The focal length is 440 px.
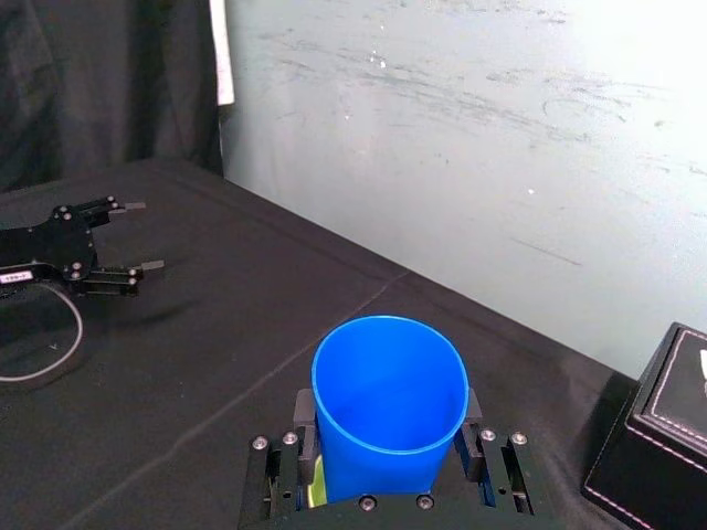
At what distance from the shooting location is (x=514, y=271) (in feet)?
2.489

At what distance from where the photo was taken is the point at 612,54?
54.6cm

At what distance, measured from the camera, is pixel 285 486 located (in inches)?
5.58

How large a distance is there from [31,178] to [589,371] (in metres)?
0.892

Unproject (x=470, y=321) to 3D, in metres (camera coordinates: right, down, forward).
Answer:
(0.125, 0.055, 0.484)

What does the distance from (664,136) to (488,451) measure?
0.565 m

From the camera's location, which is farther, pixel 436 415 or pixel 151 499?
pixel 151 499

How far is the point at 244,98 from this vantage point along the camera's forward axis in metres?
1.097

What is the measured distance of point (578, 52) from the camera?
570 millimetres

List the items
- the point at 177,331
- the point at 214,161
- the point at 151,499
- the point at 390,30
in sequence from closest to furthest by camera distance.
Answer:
the point at 151,499 → the point at 177,331 → the point at 390,30 → the point at 214,161

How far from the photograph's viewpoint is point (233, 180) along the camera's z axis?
4.199 ft

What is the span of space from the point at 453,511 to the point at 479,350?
0.346m

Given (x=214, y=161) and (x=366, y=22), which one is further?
(x=214, y=161)

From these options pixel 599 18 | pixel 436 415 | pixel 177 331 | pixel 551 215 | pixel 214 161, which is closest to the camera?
pixel 436 415

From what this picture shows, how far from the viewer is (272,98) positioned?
1023 millimetres

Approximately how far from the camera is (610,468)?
29.7 cm

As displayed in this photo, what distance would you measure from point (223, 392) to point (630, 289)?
0.583 m

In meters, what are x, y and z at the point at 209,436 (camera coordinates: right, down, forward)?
(-0.120, 0.134, 0.351)

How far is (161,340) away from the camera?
1.432 ft

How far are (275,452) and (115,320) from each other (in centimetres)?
37.9

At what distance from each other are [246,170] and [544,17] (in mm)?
847

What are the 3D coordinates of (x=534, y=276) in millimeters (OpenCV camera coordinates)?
(299, 8, 736)
